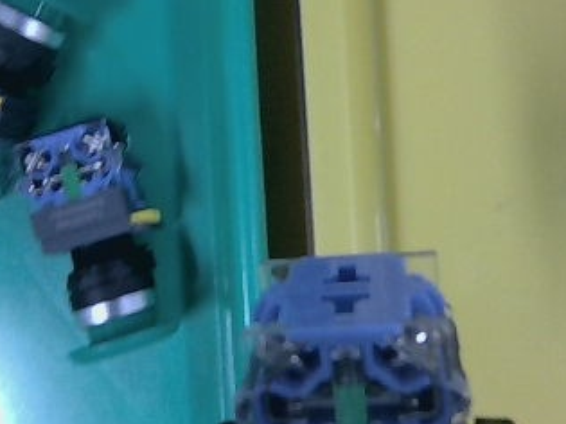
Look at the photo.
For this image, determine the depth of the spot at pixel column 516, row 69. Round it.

29 centimeters

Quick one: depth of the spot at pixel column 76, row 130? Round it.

28 centimeters

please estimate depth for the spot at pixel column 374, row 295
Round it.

14 centimeters

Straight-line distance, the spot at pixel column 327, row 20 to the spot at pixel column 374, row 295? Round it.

14 centimeters

